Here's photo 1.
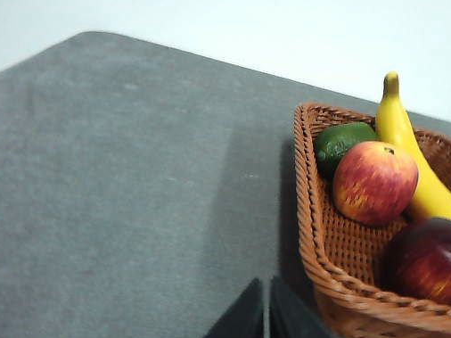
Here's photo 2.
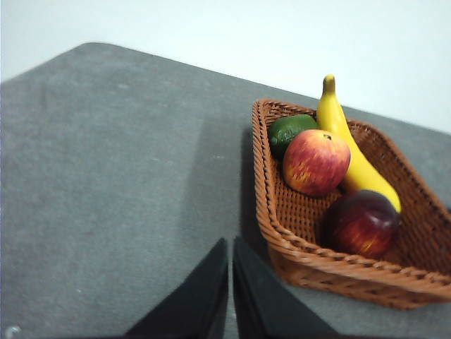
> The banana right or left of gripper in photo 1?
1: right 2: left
1: right
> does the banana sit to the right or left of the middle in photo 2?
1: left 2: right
2: right
